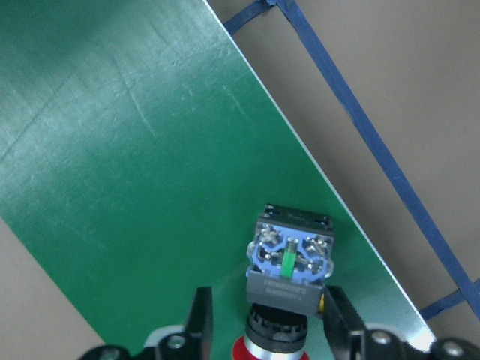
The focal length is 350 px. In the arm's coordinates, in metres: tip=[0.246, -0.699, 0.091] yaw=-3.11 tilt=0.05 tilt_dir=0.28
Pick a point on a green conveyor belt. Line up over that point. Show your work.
Green conveyor belt: pixel (147, 146)
Spot straight below the gripper: (267, 305)
Offset right in the image ≈ -0.058 m
Offset up in the image ≈ 0.073 m
Image right, in the arm's axes = (cos(yaw), sin(yaw)) = (cos(-3.11), sin(-3.11)) = (-1.000, -0.032)
Image up, in the arm's axes = (-sin(yaw), cos(yaw)) = (0.032, -1.000)
Move = offset right × image right + offset up × image up = -0.058 × (-1.000, -0.032) + 0.073 × (0.032, -1.000) = (0.060, -0.071) m
New position = tip + move = (0.246, -0.699) + (0.060, -0.071) = (0.306, -0.770) m
Length of the move = √(0.060² + (-0.071)²) = 0.093 m
Already lined up (within 0.02 m)? 0.093 ≥ 0.02, so no
